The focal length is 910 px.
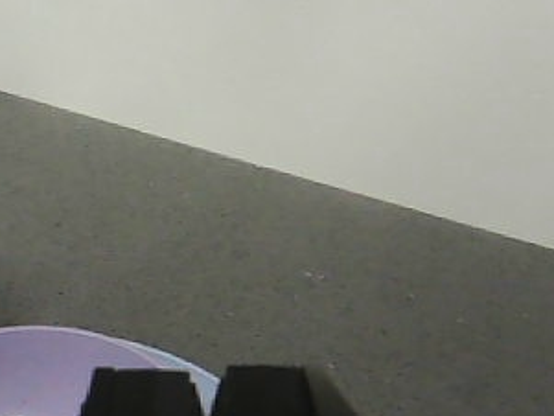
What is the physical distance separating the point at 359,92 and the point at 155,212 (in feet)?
0.60

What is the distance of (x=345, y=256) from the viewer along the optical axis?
2.082 ft

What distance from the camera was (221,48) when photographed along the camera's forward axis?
720 millimetres

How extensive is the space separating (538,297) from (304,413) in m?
0.55

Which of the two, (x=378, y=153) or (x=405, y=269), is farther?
(x=378, y=153)

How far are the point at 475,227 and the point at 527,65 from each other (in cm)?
13.0

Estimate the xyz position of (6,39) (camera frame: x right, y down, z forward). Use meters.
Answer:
(-0.235, -0.147, 0.782)

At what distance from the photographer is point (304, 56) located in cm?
70.0

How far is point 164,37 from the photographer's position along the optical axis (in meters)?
0.73

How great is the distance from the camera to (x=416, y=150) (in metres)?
0.70

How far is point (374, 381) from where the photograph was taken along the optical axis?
0.51m

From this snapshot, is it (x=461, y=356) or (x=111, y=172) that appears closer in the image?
(x=461, y=356)

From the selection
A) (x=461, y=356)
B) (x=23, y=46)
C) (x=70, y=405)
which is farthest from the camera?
(x=23, y=46)

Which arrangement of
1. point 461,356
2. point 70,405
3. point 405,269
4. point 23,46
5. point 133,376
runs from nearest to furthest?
point 133,376 → point 70,405 → point 461,356 → point 405,269 → point 23,46

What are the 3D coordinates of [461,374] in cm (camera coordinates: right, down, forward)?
(10.5, 9.5, 53.5)

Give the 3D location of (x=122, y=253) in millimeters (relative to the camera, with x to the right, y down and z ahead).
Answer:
(-100, 30, 589)

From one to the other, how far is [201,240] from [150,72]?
0.631 feet

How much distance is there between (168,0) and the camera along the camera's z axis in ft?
2.36

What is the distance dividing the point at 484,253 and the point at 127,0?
1.116 feet

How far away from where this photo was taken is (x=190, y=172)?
716 mm

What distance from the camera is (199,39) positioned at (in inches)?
28.48

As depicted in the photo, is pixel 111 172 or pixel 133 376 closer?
pixel 133 376

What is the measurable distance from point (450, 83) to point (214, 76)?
0.18 metres
